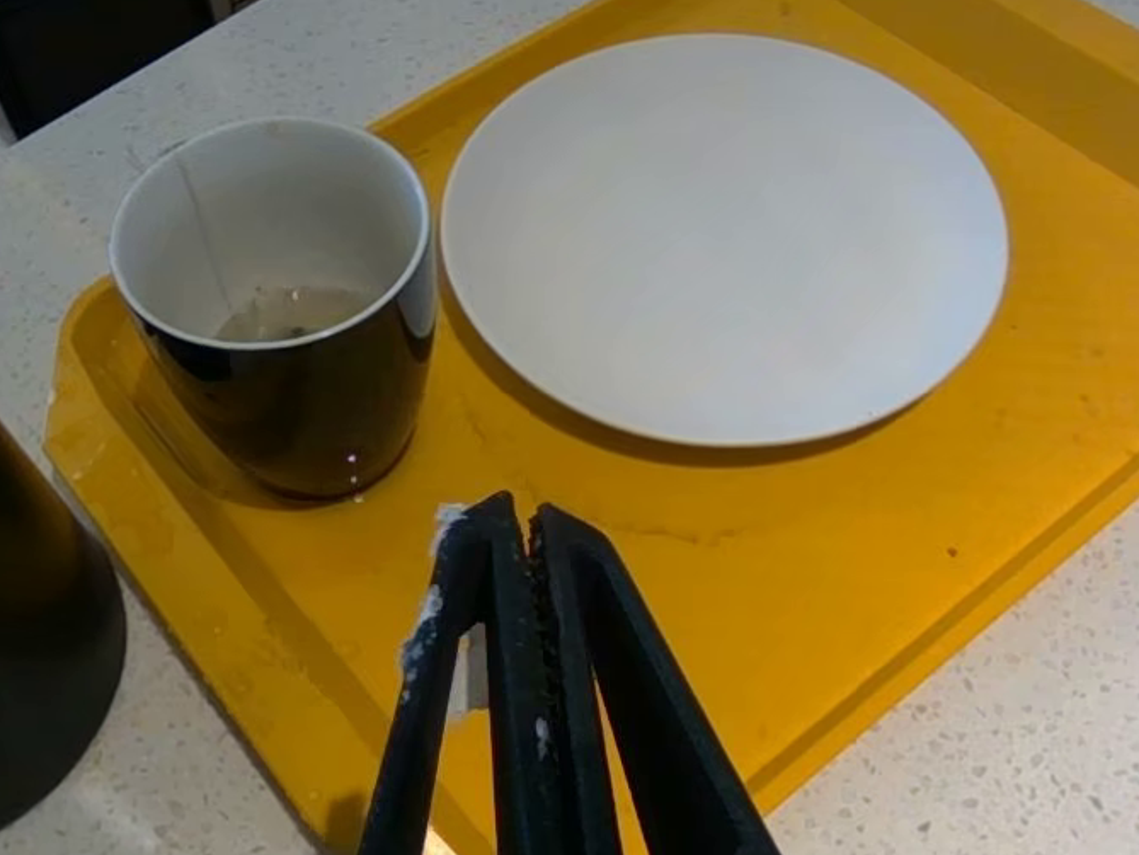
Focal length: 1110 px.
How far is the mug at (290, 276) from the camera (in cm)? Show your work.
Real size ≈ 11.4 cm
Opposite edges: (215, 129), (389, 469)
Apparent size = sqrt((389 - 215)^2 + (469 - 129)^2) = 382 px
Depth = focal length * real size / apparent size = 1110 * 11.4 / 382 = 33.1 cm
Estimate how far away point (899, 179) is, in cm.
41.3
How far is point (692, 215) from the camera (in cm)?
41.4
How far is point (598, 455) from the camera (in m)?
0.378
